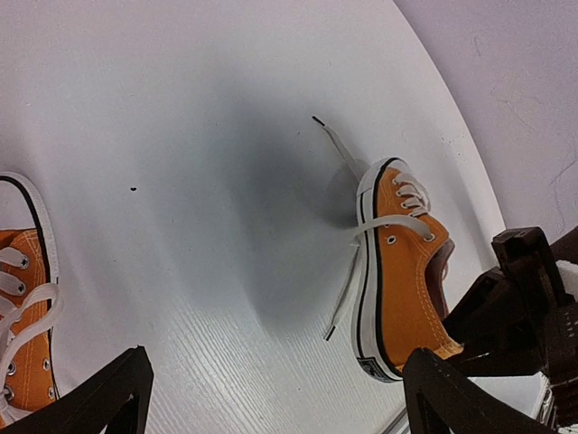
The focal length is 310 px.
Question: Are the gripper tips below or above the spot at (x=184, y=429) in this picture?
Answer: Above

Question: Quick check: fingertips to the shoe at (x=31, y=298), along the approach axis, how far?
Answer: Approx. 4.1 cm

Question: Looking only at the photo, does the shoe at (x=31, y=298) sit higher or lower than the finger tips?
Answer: Higher

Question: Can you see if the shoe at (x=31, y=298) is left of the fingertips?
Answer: Yes

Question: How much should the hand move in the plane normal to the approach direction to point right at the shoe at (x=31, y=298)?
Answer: 15.5 cm left / 2.2 cm down

